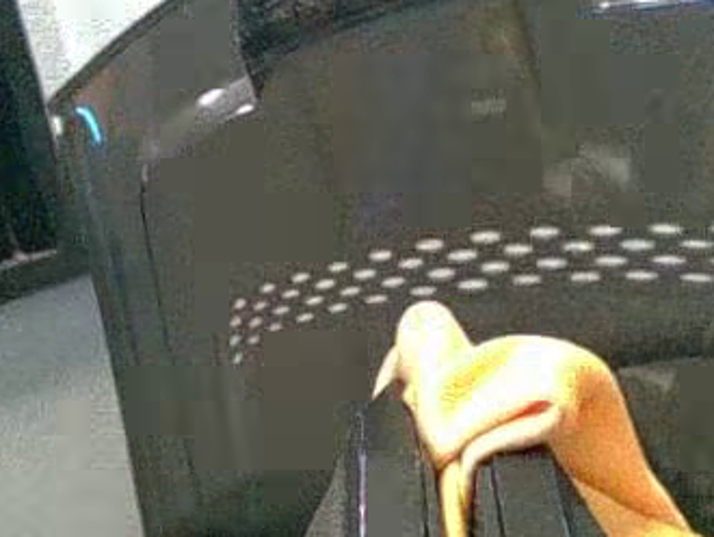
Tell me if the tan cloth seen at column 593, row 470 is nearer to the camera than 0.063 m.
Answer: no
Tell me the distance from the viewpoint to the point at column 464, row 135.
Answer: Roughly 0.349 m from the viewpoint.
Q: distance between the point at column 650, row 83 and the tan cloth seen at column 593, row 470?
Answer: Just about 0.247 m.
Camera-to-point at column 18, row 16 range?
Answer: The depth is 0.648 m.
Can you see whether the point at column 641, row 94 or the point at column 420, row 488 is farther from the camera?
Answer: The point at column 641, row 94 is the more distant one.
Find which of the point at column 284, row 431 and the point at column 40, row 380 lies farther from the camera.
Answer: The point at column 40, row 380 lies farther out.
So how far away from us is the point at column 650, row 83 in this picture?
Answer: Close to 0.313 m.
